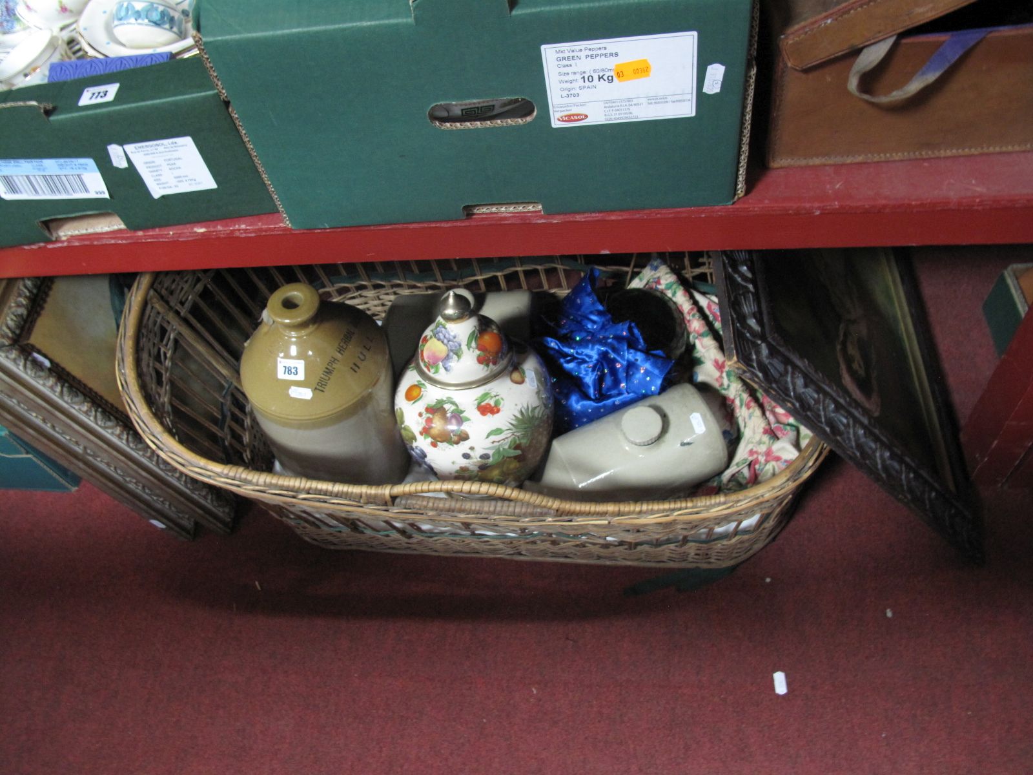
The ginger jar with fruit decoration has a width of 17 centimeters.
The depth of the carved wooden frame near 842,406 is 115 centimeters.
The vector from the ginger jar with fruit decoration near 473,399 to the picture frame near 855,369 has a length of 45 centimeters.
